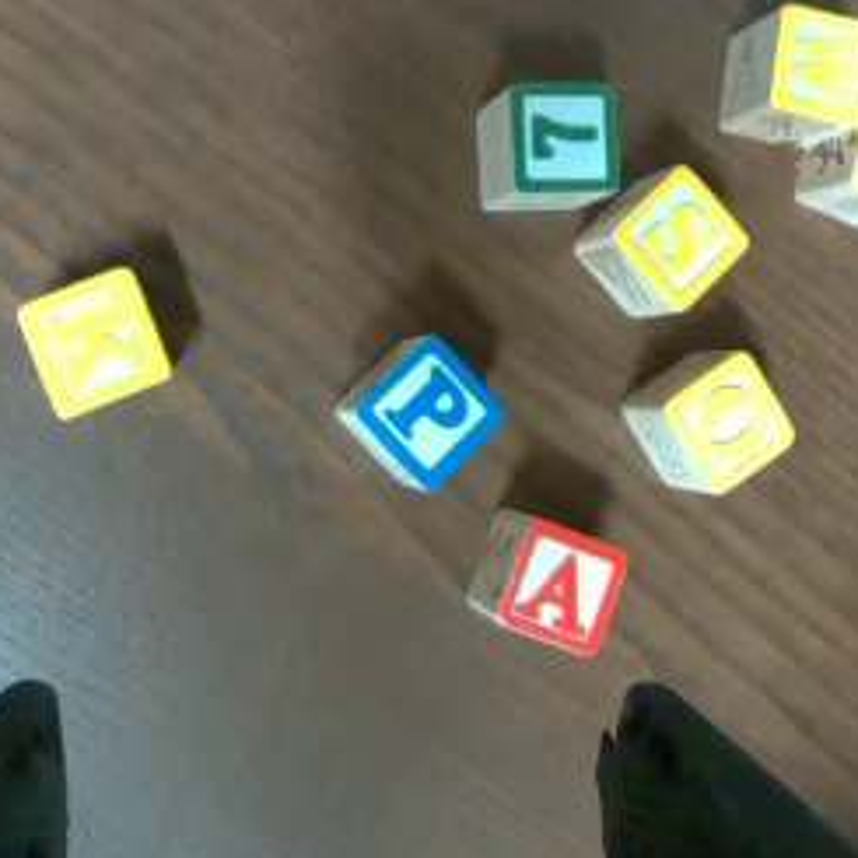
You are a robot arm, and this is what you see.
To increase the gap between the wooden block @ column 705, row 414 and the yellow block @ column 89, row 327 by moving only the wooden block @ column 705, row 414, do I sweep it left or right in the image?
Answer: right
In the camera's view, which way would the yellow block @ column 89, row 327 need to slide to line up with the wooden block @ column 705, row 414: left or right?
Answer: right
